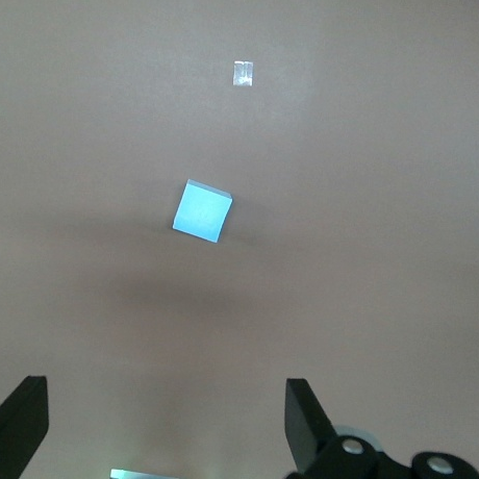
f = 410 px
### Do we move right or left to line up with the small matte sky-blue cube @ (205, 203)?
Right, I think.

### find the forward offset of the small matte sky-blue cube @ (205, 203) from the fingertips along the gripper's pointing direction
36.6 centimeters from the fingertips.

